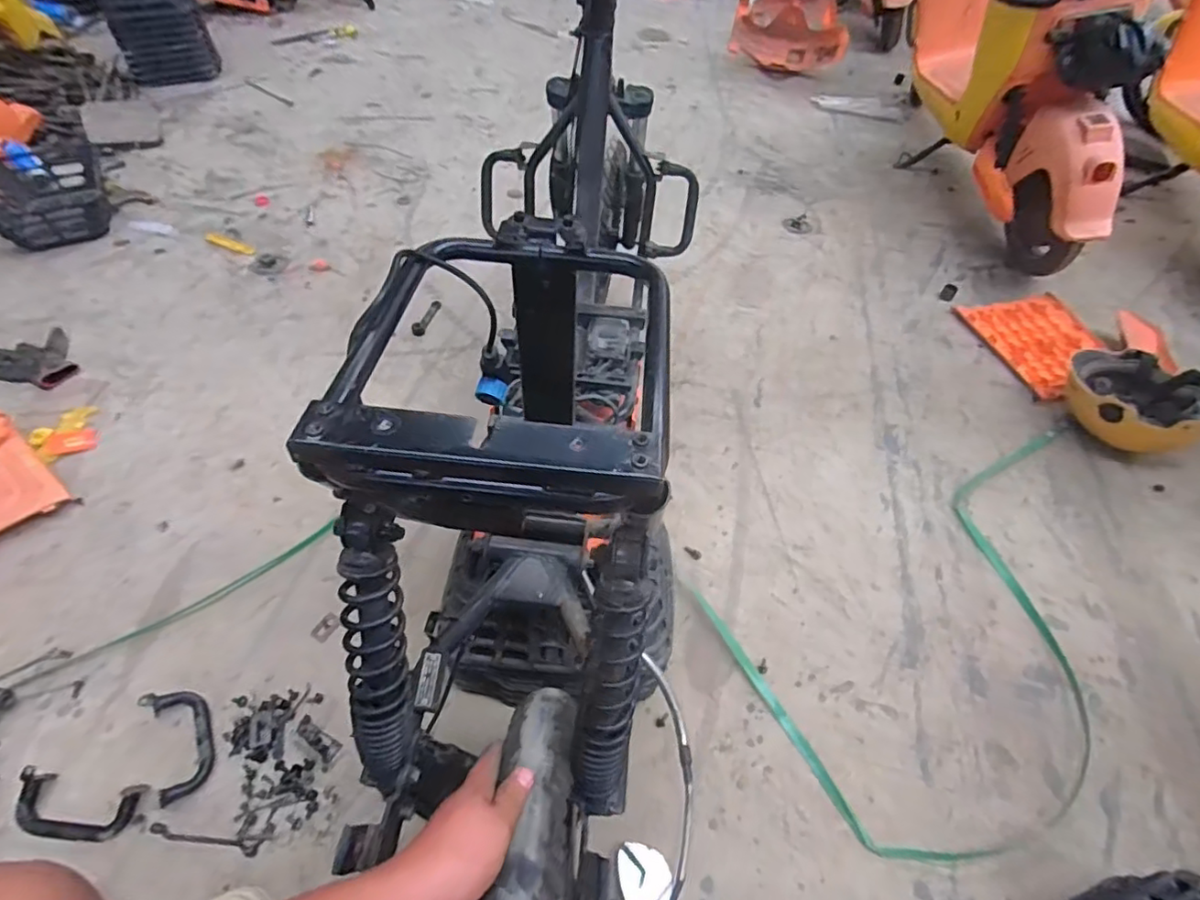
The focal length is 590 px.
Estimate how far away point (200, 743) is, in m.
0.781
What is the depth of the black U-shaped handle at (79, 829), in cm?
73.6
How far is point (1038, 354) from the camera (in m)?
1.363
